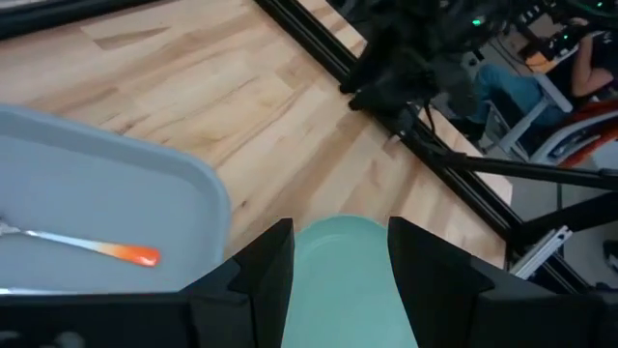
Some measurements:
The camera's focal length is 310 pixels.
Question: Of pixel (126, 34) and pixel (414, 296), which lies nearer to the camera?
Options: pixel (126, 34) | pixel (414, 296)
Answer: pixel (414, 296)

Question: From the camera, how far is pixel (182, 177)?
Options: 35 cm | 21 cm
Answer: 35 cm

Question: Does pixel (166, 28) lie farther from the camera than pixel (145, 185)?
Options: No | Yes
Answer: Yes

